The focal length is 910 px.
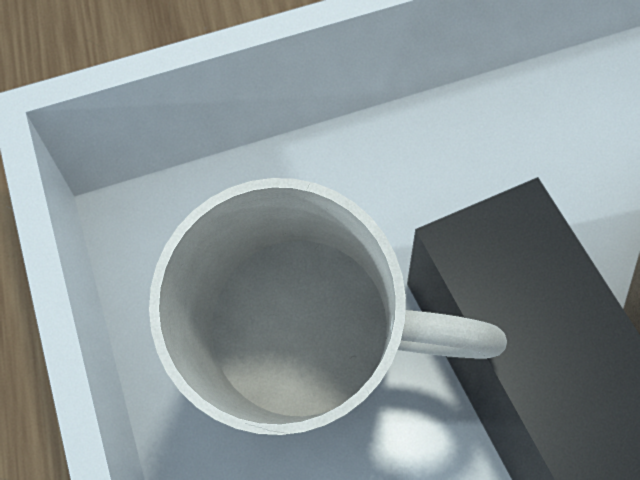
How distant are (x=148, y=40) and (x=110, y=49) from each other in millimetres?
20

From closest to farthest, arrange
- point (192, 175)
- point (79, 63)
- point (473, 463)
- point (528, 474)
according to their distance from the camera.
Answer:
point (528, 474) → point (473, 463) → point (192, 175) → point (79, 63)

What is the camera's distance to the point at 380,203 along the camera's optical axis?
423mm

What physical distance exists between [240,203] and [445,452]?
15.2cm

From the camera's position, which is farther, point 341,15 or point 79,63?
point 79,63

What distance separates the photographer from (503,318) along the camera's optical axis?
0.338m

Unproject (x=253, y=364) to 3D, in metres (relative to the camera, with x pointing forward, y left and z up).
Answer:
(0.365, 0.027, -0.050)

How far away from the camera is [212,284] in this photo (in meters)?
0.349

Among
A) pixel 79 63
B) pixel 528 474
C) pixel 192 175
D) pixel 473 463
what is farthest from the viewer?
pixel 79 63

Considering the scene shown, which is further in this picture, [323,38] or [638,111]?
[638,111]

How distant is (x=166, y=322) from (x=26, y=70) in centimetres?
24.1

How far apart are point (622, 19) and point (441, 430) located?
0.227 metres

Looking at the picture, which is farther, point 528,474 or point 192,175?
point 192,175

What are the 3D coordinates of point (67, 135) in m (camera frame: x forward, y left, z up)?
(0.387, 0.108, 0.045)

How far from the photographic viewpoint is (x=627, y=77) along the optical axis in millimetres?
450

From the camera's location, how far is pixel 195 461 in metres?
0.374

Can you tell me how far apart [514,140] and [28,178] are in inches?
8.85

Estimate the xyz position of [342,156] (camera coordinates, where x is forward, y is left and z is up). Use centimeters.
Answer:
(43.5, -1.1, 4.0)

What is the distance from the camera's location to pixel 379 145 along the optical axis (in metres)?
0.437

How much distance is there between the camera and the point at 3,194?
0.435 m

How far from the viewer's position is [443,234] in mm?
354

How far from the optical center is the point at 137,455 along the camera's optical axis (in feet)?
1.224

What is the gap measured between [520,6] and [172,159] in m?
0.176
